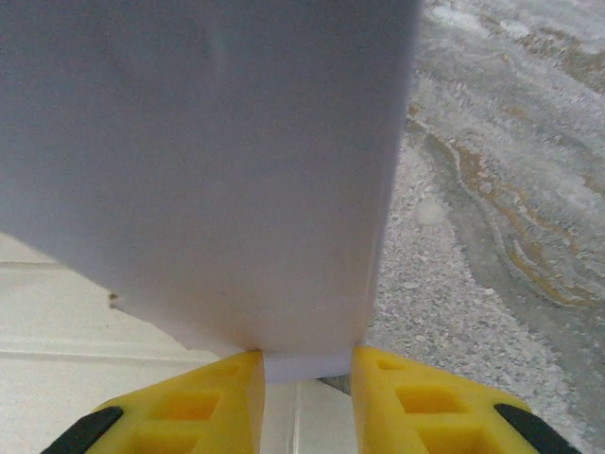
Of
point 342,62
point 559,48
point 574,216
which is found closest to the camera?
point 342,62

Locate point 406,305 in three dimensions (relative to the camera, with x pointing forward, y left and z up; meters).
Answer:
(0.142, -0.040, -0.030)

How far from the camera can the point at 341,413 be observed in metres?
0.127

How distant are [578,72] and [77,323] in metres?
0.267

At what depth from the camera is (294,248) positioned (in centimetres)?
6.8

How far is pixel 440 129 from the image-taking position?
181 millimetres

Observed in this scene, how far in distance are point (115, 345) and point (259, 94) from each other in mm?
137

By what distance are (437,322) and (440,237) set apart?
36mm

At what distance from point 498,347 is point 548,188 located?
0.076m

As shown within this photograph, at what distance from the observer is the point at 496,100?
18.6 centimetres

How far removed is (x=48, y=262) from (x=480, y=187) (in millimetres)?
197

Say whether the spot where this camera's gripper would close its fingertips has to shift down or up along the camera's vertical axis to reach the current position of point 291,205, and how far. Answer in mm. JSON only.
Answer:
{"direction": "up", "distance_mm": 39}

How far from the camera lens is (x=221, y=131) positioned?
0.048 m

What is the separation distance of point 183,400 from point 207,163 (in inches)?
1.91

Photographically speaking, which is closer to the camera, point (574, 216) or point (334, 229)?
point (334, 229)

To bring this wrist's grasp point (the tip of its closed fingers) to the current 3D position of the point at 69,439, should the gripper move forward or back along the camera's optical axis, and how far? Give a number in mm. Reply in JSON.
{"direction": "back", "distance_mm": 37}

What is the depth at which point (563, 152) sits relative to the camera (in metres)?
0.167

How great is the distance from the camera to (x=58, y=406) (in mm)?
136

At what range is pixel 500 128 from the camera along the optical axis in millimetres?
178

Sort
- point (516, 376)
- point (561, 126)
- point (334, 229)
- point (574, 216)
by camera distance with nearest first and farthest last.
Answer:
point (334, 229), point (516, 376), point (574, 216), point (561, 126)

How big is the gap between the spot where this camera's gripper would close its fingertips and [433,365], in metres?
0.060

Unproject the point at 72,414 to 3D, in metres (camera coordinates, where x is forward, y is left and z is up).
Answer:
(0.134, 0.085, -0.069)

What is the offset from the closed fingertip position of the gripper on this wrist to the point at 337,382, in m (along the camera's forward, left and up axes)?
(0.038, -0.011, -0.020)

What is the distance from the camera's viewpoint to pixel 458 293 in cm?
14.2

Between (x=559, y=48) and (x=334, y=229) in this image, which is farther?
(x=559, y=48)

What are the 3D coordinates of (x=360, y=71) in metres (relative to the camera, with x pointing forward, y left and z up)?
(0.043, -0.007, 0.018)

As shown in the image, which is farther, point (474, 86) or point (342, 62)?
point (474, 86)
